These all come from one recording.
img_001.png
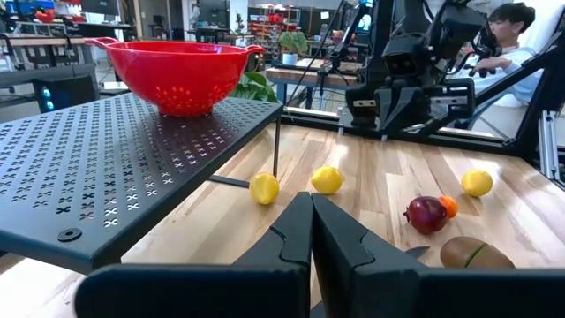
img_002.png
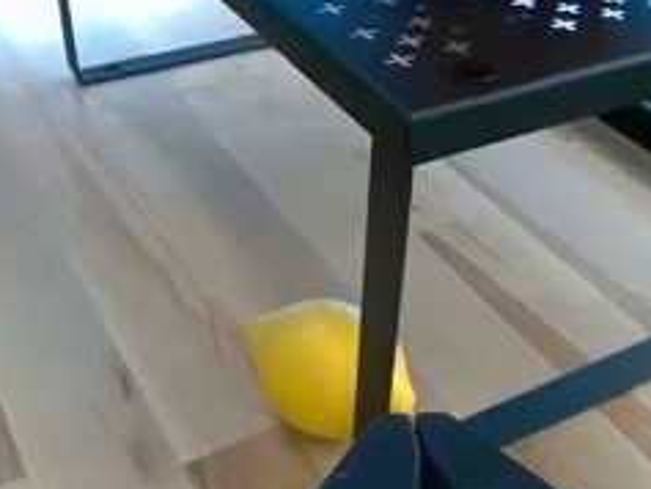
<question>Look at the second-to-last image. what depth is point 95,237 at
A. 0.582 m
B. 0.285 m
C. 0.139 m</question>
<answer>C</answer>
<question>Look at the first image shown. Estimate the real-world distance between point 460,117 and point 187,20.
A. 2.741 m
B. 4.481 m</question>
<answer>B</answer>
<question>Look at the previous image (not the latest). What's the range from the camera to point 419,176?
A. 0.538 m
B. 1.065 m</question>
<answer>A</answer>
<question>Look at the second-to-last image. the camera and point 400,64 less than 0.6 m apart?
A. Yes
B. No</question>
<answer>A</answer>
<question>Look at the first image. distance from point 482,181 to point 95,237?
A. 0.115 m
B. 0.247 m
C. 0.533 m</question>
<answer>C</answer>
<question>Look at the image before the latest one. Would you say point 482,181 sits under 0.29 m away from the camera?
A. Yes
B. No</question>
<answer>B</answer>
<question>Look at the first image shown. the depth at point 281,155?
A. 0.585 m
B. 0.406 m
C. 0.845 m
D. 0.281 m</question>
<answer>A</answer>
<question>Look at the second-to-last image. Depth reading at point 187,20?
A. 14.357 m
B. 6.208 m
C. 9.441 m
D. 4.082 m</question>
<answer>D</answer>
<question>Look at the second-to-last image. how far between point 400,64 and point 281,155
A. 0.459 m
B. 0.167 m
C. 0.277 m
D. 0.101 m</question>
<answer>C</answer>
